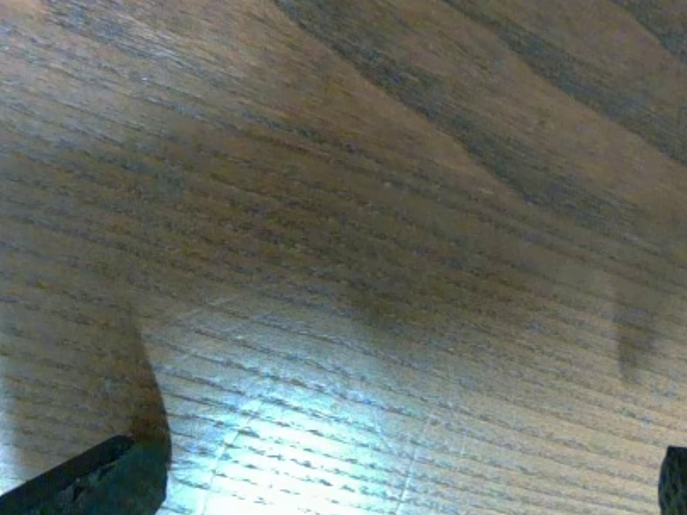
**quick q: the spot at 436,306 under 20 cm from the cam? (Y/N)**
Y.

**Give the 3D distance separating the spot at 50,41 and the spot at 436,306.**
7.3 cm.

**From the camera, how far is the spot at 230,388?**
10.1 cm.

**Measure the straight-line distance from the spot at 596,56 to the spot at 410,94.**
3.4 cm.

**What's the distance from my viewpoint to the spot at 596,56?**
9.3 cm.

